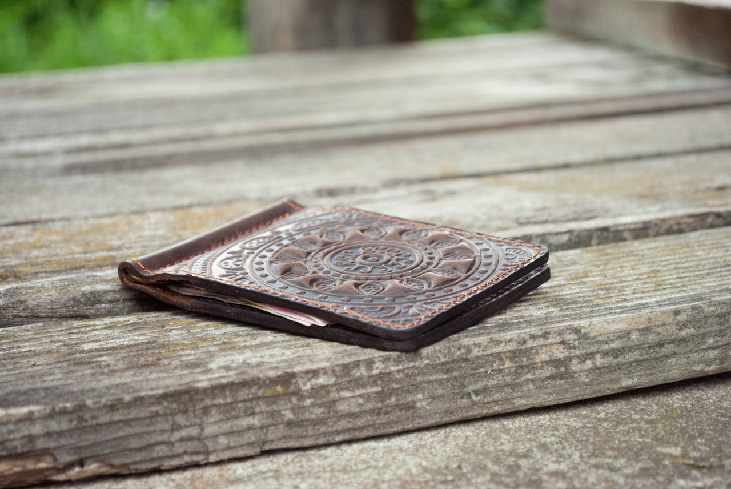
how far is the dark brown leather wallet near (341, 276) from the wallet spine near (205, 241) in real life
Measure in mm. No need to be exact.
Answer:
Approximately 53 mm.
